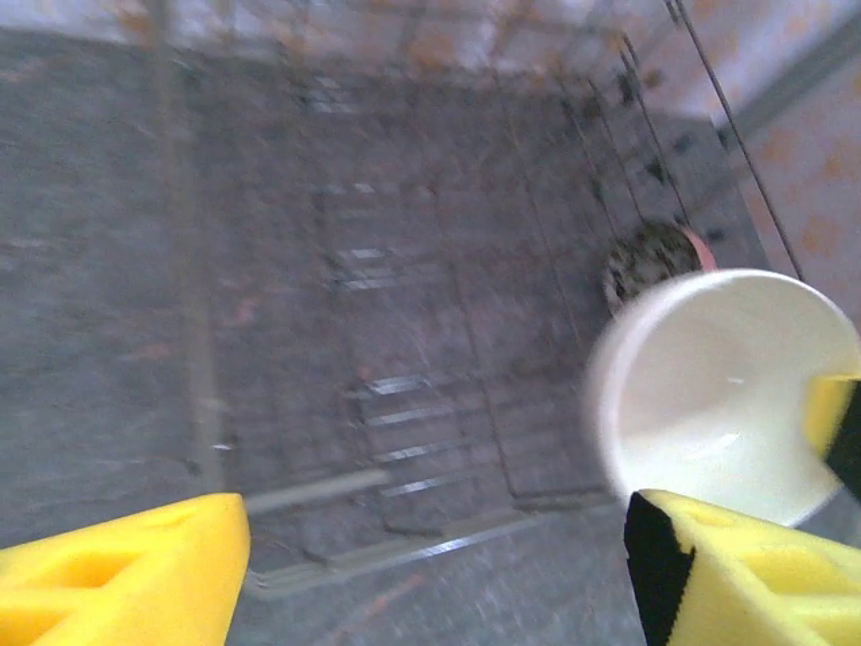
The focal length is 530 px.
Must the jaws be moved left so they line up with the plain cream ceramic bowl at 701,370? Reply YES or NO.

NO

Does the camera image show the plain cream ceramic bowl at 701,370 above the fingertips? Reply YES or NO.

YES

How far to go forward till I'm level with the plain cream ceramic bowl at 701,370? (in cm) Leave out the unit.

14.6

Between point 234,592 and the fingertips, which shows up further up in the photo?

the fingertips

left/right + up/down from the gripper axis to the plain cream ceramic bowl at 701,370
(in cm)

right by 12.7 and down by 5.6

